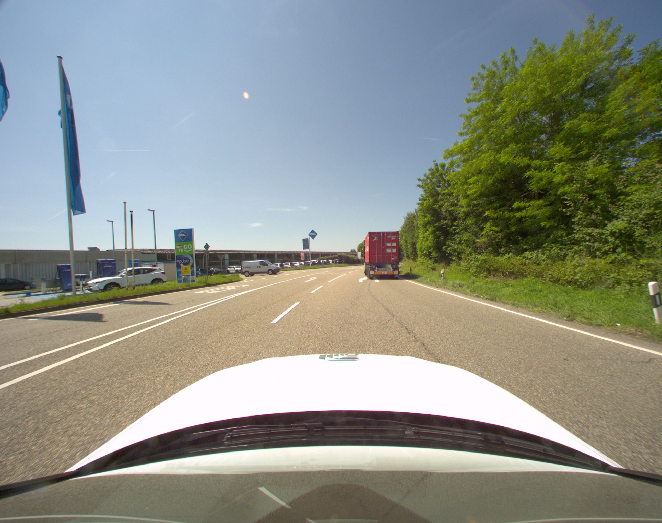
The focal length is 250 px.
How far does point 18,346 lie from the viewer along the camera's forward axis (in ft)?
15.0

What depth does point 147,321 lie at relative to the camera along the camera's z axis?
254 inches

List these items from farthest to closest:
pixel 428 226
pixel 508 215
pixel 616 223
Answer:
pixel 428 226 → pixel 508 215 → pixel 616 223

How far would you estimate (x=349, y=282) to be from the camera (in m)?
18.1

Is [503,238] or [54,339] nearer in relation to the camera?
[54,339]

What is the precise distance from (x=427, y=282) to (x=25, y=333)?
17243 mm

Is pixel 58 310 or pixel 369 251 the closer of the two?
pixel 58 310

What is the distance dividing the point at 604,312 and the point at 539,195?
11.1 metres

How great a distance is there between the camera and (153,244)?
2067 centimetres

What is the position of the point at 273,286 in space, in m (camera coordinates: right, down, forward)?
(-3.77, 1.61, 15.09)

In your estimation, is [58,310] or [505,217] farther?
[505,217]

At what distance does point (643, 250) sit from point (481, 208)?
32.7 feet

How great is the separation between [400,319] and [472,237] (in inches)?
522

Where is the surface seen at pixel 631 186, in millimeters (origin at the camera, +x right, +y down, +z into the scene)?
(10384, -2555, 8691)

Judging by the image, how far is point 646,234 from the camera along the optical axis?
780cm

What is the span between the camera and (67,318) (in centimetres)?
702

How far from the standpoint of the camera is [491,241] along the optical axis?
15005 millimetres

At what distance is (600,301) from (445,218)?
1630 centimetres

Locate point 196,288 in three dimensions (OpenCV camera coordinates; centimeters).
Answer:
(-851, 175, 1513)

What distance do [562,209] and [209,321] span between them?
15.0 metres

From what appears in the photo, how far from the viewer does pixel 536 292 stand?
347 inches

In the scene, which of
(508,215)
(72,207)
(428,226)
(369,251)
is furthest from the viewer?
(428,226)

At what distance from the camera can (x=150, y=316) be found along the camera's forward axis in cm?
712
